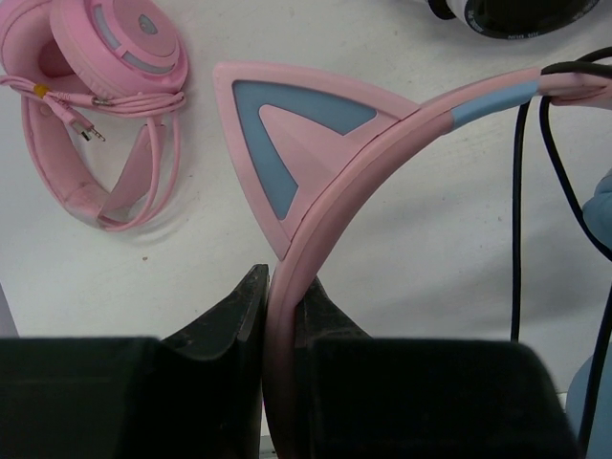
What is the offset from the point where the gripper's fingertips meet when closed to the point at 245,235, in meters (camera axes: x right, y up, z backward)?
(-0.044, 0.014, -0.200)

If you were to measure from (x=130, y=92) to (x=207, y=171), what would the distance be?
0.095 m

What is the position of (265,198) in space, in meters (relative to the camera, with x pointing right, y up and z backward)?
(-0.009, 0.009, -0.100)

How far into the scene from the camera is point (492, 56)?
0.856 feet

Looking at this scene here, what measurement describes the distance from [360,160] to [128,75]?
25.5cm

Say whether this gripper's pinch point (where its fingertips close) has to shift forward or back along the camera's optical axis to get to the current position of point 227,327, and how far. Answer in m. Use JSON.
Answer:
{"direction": "back", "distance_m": 0.063}

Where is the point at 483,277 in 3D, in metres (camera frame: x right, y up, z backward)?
(0.138, -0.034, -0.280)

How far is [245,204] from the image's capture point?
1.133ft

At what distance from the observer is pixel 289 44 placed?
1.025 ft

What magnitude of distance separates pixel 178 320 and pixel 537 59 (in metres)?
0.381

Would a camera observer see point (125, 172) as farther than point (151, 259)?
No

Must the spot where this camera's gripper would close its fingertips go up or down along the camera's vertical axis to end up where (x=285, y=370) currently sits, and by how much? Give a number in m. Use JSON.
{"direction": "down", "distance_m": 0.021}

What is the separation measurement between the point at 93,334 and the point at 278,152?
1.437 feet

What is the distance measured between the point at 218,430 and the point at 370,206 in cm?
25.6

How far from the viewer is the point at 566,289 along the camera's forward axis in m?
0.262

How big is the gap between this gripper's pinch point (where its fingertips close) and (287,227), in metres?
0.051

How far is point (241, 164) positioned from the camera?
98 mm

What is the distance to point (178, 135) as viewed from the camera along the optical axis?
0.324 meters

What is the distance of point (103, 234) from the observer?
0.413 m

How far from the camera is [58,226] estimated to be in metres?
0.437

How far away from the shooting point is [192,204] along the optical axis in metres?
0.366

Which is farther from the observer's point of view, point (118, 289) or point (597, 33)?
point (118, 289)

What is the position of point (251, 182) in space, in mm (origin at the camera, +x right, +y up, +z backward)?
(-13, 13, -99)

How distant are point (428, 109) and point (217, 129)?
11.12 inches

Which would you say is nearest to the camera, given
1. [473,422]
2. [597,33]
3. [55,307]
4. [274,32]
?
[473,422]

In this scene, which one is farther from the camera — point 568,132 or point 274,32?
point 274,32

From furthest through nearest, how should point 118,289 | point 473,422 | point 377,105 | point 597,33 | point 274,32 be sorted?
point 118,289 > point 274,32 > point 597,33 > point 377,105 > point 473,422
